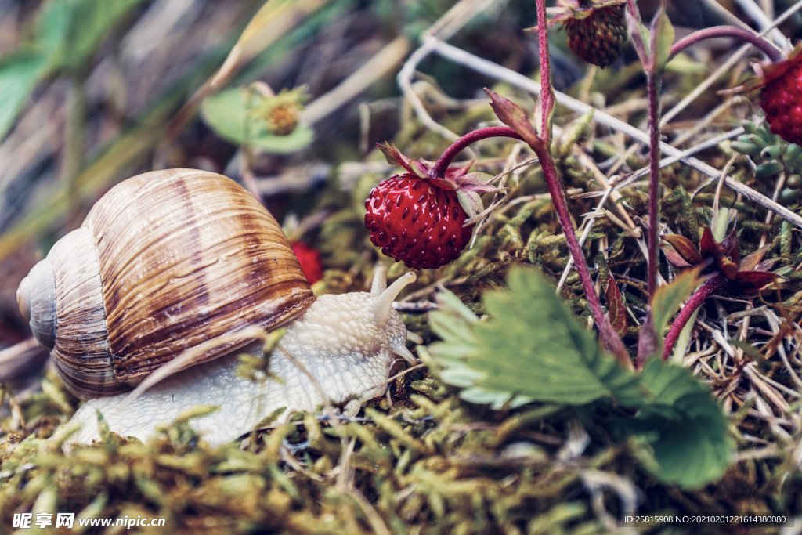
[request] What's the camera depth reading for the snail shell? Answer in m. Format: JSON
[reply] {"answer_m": 0.128}
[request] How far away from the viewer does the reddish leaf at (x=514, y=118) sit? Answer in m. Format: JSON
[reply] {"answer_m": 0.113}
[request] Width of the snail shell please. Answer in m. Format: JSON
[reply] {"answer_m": 0.040}
